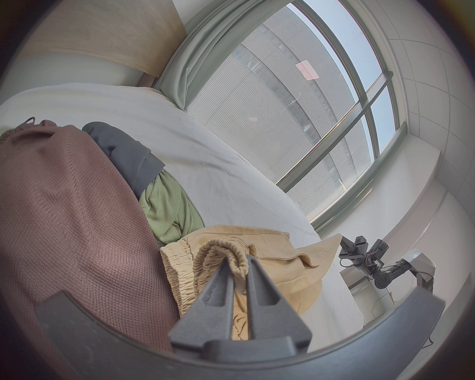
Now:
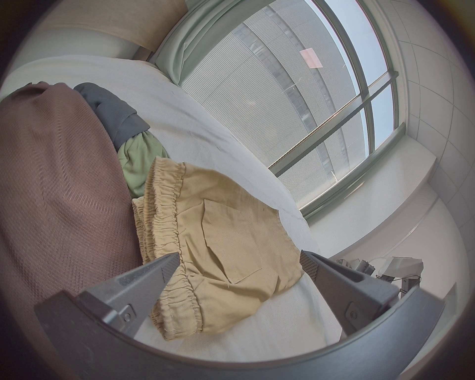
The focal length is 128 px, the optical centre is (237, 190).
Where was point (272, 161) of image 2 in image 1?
[279, 177]
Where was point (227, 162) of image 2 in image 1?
[238, 187]
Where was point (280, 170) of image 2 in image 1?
[288, 185]
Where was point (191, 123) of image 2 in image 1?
[201, 151]
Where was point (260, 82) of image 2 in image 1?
[262, 101]
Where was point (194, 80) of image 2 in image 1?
[199, 104]
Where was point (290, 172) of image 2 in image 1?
[298, 186]
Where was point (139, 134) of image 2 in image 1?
[157, 177]
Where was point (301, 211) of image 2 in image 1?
[312, 224]
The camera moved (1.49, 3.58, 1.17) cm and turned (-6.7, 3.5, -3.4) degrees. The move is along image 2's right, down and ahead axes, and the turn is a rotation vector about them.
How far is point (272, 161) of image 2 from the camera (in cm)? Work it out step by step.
Match in image 1: (279, 177)
Lens distortion: small
With the camera's turn undone = (279, 177) rotated by (6.7, -3.5, 3.4) degrees = (272, 164)
Parallax in y = 164 - 161 = 3 px, too small to triangulate
Depth by eye ≈ 144.3 cm
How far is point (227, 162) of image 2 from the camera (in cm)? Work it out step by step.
Match in image 1: (238, 187)
Lens distortion: small
With the camera's turn undone = (238, 187) rotated by (6.7, -3.5, 3.4) degrees = (231, 172)
Parallax in y = 172 - 162 = 10 px
Pixels from centre = 172 - 190 = -18 px
Depth = (focal length × move down - pixels from centre × move ahead) / parallax = (128 × 3.58 - (-18) × 1.17) / 10 = (458.24 - (-21.06)) / 10 = 479.3 / 10 = 47.9 cm
